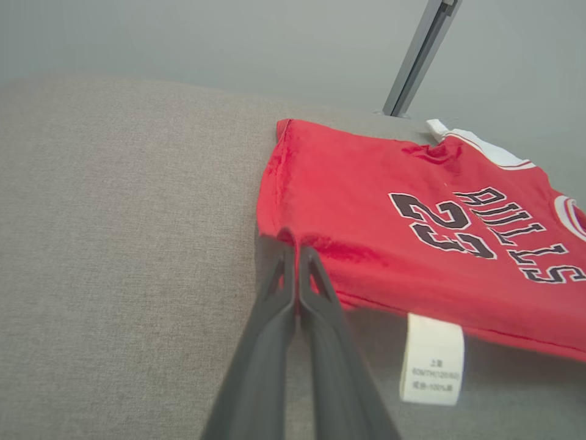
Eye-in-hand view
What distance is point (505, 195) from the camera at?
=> That's 0.343 m.
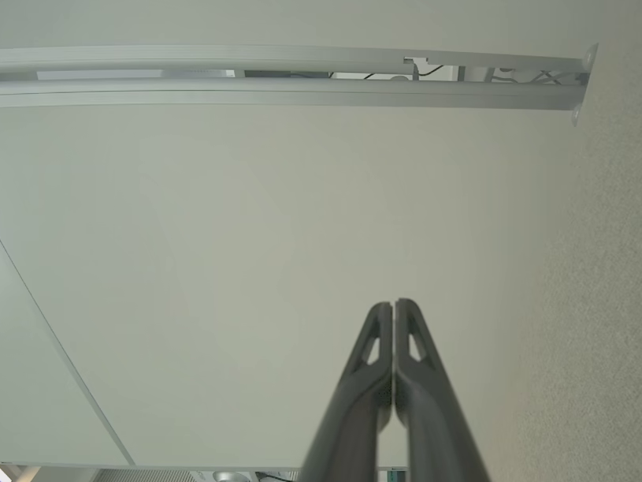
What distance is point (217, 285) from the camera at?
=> That's 0.798 m.
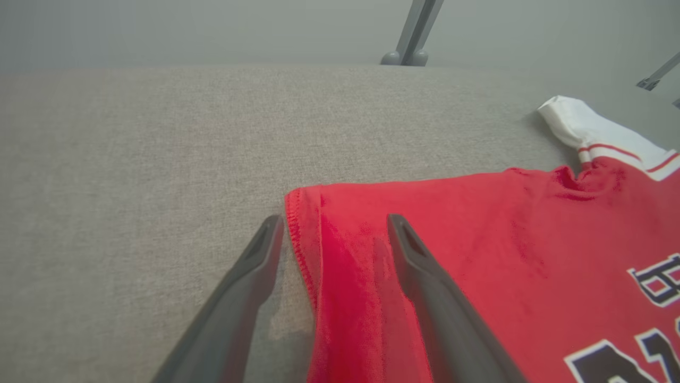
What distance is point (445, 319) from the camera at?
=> That's 0.065 m.
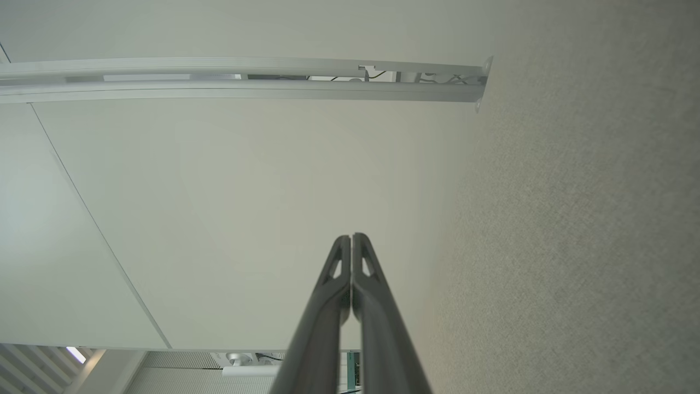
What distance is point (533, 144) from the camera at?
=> That's 0.215 m.
